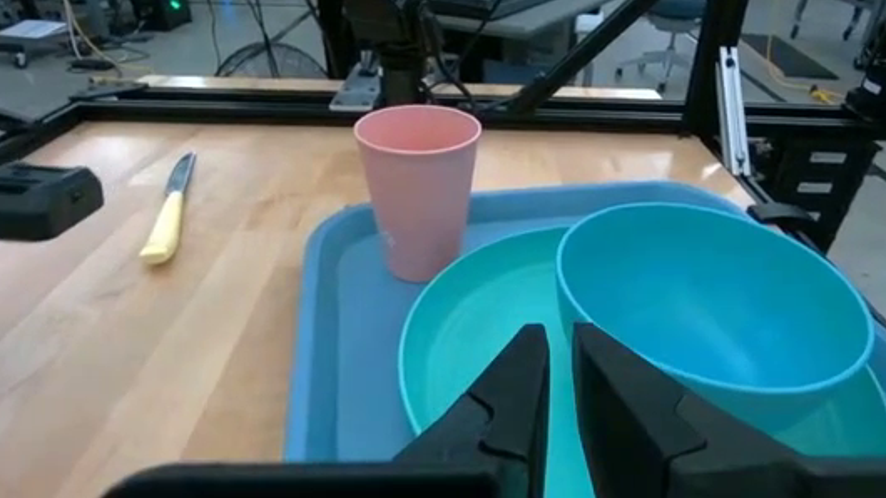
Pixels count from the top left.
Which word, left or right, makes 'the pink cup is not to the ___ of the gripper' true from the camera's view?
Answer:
Right
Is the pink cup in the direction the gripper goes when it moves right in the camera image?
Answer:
No
